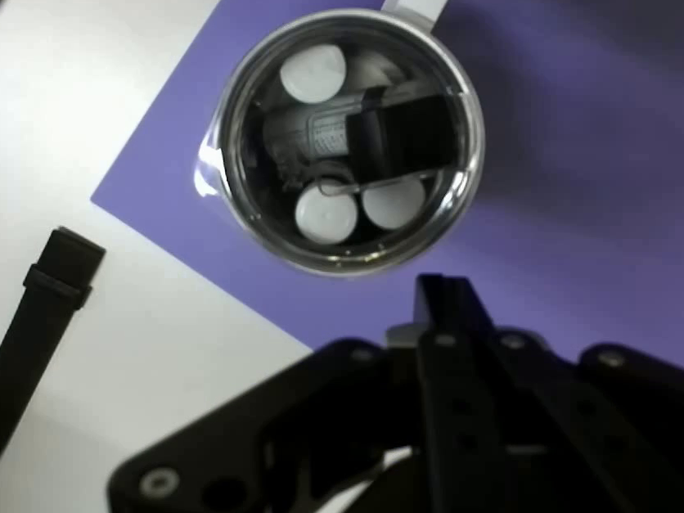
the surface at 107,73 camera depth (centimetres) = 27.3
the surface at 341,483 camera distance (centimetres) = 11.8
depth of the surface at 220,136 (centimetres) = 18.7
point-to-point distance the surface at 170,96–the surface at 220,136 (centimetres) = 10.7
